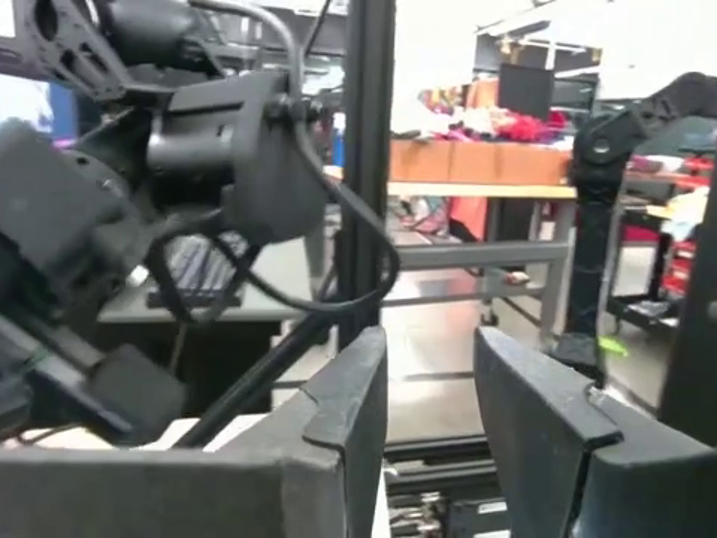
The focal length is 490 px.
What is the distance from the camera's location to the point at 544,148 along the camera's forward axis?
2347 mm

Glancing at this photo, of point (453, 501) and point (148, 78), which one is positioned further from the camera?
point (453, 501)

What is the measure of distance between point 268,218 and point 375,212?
0.760 ft

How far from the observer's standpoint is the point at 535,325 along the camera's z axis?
3.128 m

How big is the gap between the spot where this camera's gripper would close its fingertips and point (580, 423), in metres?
0.048

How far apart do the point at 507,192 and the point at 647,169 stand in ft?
6.435

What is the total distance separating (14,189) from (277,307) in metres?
0.708

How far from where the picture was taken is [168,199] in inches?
8.87

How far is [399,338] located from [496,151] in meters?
1.225

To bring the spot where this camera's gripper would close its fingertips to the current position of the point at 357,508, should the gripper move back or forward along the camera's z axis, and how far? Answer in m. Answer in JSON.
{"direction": "back", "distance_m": 0.037}

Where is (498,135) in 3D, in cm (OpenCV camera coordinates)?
(71.8, -68.5, 244.9)

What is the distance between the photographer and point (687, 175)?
3230mm

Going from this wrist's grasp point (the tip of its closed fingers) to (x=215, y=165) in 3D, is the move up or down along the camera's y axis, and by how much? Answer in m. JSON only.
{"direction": "up", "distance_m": 0.064}

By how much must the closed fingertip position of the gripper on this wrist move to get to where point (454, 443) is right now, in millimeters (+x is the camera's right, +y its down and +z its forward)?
(103, 194, 480)

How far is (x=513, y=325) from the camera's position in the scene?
3.120m

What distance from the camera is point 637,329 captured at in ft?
10.712

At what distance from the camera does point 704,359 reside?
1872 mm

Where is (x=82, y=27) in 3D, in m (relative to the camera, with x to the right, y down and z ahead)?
(-0.117, -0.103, 0.213)

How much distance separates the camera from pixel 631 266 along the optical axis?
12.595 feet

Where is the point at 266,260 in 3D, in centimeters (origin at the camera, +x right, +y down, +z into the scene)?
(-20.9, -1.9, 112.9)

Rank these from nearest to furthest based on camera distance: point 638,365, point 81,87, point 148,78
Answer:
point 81,87, point 148,78, point 638,365

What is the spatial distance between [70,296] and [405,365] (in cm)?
243.9

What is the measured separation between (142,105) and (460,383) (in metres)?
2.405

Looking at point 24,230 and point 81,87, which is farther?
point 81,87

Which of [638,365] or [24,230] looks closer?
[24,230]

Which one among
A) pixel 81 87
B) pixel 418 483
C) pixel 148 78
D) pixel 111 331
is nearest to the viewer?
pixel 81 87

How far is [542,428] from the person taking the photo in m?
0.072
